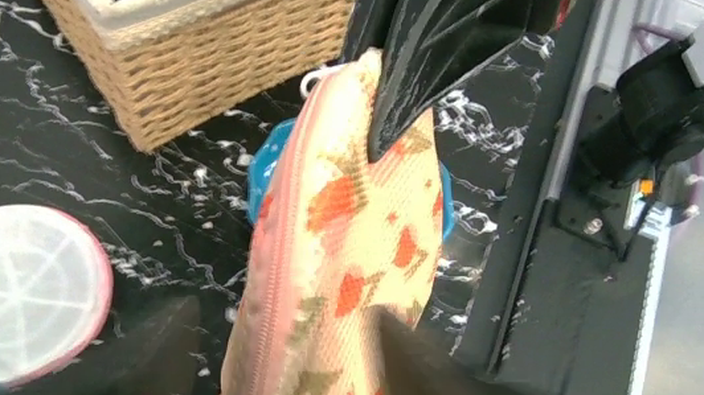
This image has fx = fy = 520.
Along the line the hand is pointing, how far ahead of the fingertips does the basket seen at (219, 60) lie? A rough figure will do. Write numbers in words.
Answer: thirty-four centimetres
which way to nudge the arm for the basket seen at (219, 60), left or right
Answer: left
